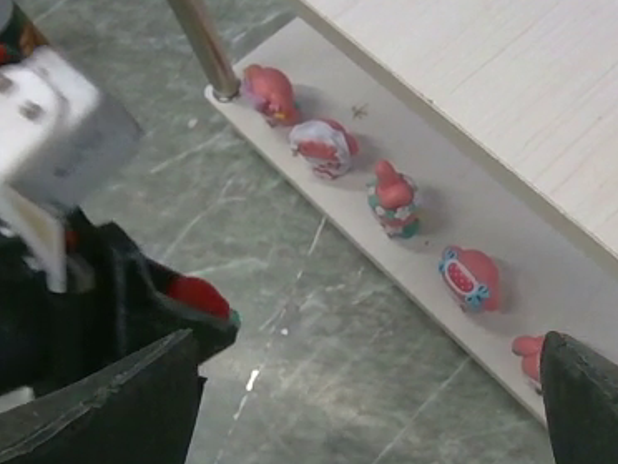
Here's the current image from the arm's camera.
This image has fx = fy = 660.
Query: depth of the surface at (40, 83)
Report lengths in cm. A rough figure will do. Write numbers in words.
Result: Twenty-one centimetres.
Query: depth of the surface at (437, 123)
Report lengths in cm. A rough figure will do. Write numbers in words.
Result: Twenty-six centimetres.
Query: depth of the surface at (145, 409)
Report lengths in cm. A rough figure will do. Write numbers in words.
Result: Twelve centimetres.
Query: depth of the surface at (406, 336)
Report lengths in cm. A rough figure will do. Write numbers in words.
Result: Fifty-seven centimetres.
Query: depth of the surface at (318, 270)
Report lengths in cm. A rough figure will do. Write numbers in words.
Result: Sixty-two centimetres.
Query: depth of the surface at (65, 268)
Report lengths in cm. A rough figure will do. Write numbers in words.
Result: Twenty-three centimetres.
